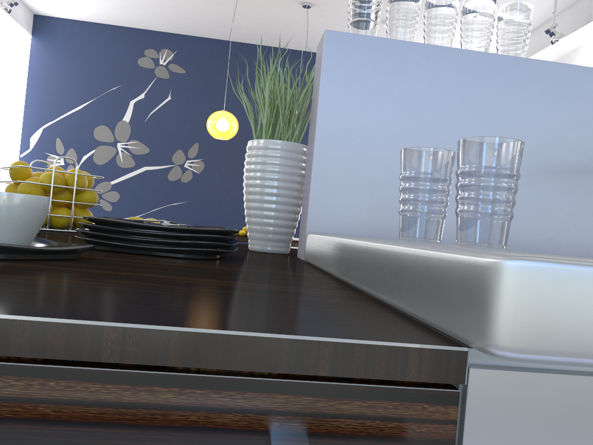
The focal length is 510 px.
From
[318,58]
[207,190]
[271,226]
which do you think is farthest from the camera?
[207,190]

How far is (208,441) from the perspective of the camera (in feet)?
0.88

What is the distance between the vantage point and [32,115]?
6.99 metres

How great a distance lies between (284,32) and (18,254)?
6782mm

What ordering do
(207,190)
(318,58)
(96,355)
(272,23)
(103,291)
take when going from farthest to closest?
(207,190) → (272,23) → (318,58) → (103,291) → (96,355)

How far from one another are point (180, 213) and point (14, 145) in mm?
2533

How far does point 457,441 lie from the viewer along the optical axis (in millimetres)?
290

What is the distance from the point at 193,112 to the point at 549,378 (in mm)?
7315

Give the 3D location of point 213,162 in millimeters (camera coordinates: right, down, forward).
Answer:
(-1177, -849, 7271)

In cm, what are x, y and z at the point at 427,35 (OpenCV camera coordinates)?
(27, -38, 105)

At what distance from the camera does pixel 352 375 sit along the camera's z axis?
0.27 m

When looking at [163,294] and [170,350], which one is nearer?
[170,350]

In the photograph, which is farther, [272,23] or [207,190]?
[207,190]

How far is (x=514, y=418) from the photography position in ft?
0.94

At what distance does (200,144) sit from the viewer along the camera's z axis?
7.25m

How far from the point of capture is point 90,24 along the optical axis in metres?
7.08

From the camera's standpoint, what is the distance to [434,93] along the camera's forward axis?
3.33ft

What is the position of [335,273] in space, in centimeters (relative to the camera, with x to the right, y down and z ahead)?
(5, 7, 67)

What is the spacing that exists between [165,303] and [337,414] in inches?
5.2

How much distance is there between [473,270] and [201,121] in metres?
7.26

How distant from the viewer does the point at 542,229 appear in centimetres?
104

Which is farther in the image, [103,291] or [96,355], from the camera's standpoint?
[103,291]

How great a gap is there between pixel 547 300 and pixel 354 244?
32cm
